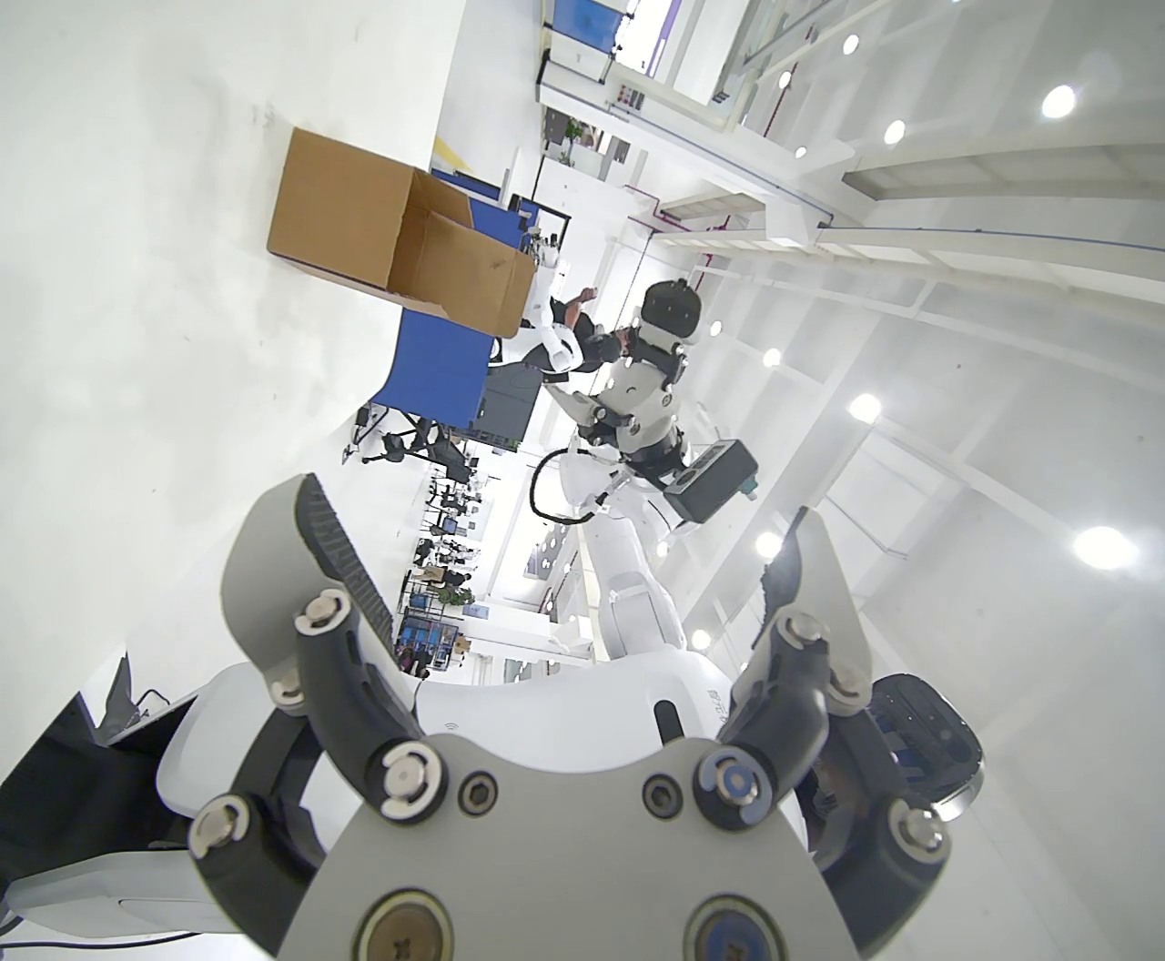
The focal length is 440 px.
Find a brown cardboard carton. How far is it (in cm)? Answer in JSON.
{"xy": [366, 221], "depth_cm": 28.6}
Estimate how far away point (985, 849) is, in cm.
280.9
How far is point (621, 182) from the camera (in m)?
6.42
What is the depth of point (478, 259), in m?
0.38
